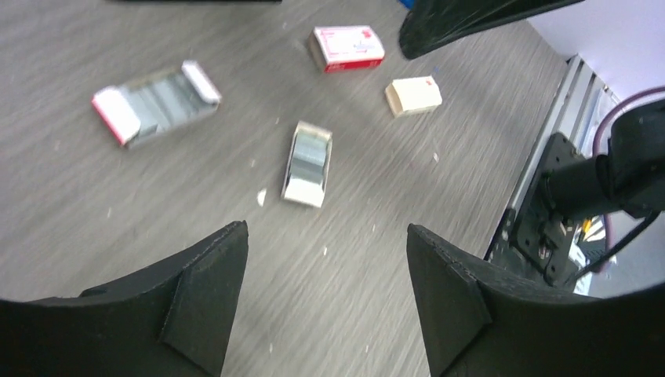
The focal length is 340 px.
<question>left or right for the red-and-white box @ (345, 46)</question>
<answer>right</answer>
<question>How far must the end effector move forward until its tips are level with the red-and-white box @ (345, 46)? Use centimeters. Number only.</question>
<answer>22.4</answer>
